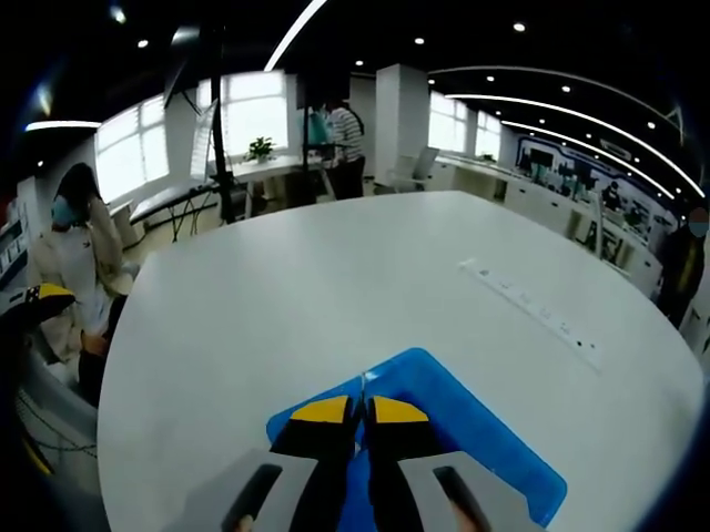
Between the spot at pixel (470, 130) and the container located at (466, 433), what's the distance?
6.5 m.
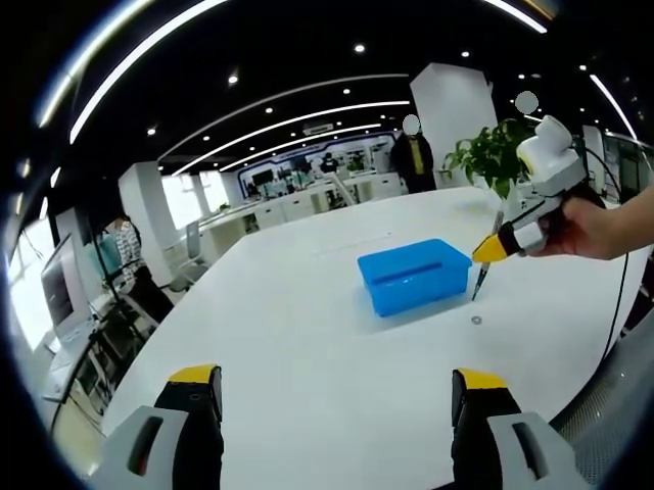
Between the spot at pixel (280, 155) and the spot at pixel (487, 175), what's the distance?
5.3 m.
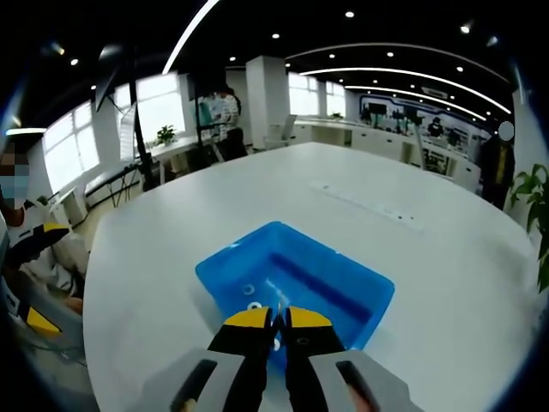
Between the spot at pixel (140, 197) and the container located at (343, 296), what's the distance?
0.7 m.
